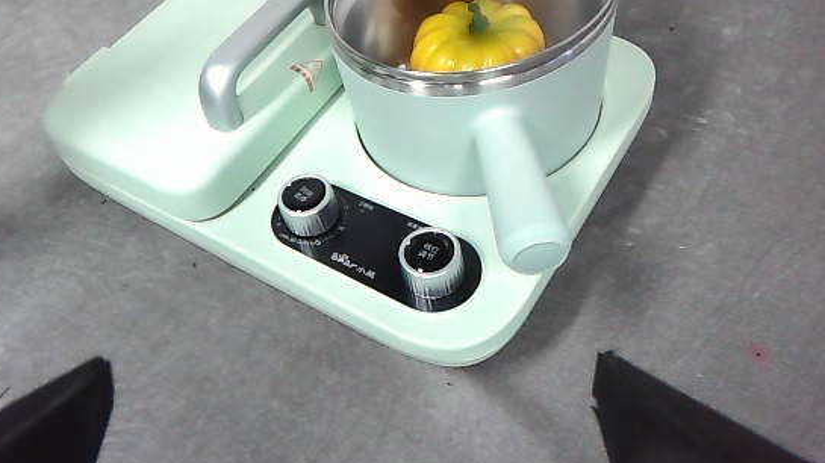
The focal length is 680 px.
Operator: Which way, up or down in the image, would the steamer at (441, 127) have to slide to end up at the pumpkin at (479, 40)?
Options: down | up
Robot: up
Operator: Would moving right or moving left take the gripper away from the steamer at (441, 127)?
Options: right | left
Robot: left
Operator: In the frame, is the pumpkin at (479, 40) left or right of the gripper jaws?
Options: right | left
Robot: right
